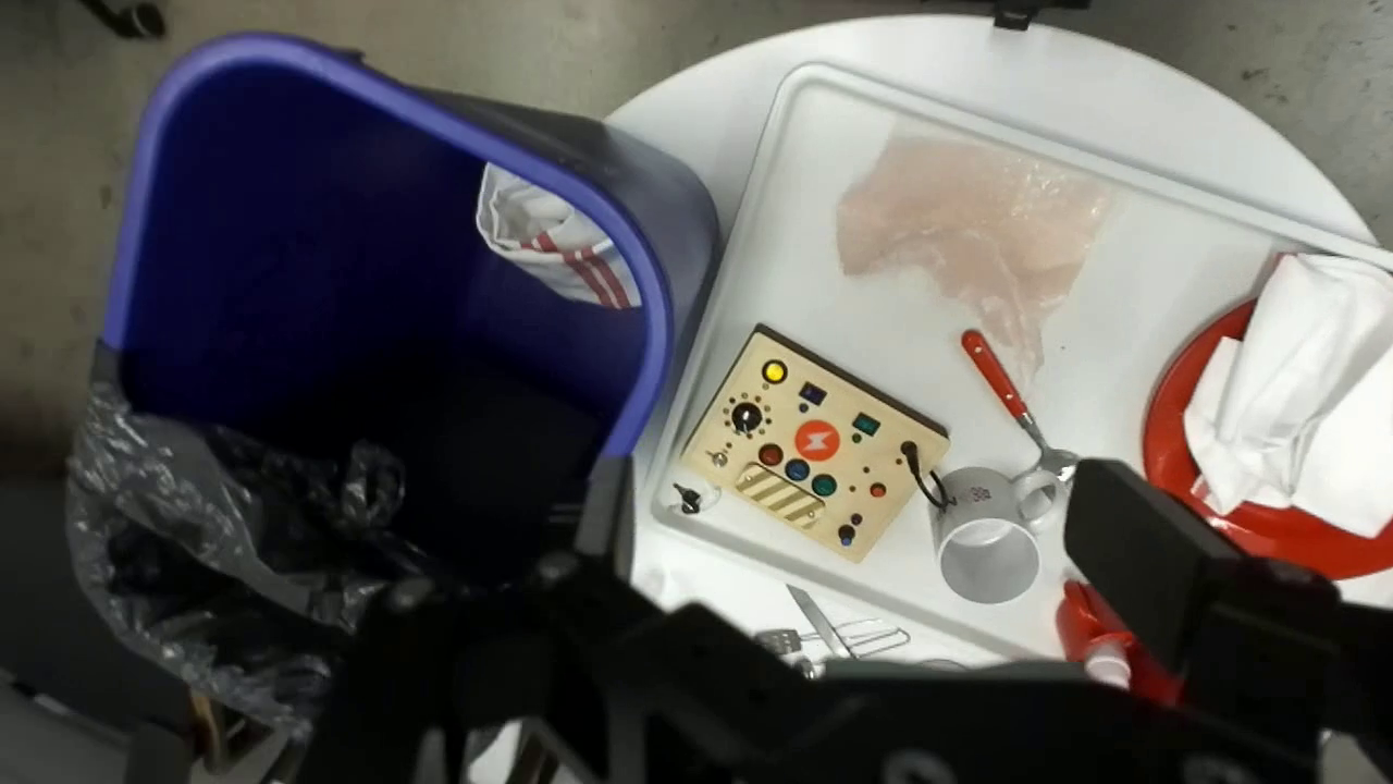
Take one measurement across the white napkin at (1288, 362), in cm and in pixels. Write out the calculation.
Actual size ~ 18.8 cm
Edges: (1288, 255), (1288, 505)
Size in pixels = 505 - 255 = 250 px
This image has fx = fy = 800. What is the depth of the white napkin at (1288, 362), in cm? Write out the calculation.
Distance from the camera = focal length * actual size / size in pixels = 800 * 18.8 / 250 = 60.2 cm
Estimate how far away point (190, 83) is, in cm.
35.6
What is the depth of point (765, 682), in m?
0.087
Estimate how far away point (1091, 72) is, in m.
0.605
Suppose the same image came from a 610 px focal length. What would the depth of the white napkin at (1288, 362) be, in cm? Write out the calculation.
Distance from the camera = focal length * actual size / size in pixels = 610 * 18.8 / 250 = 45.9 cm
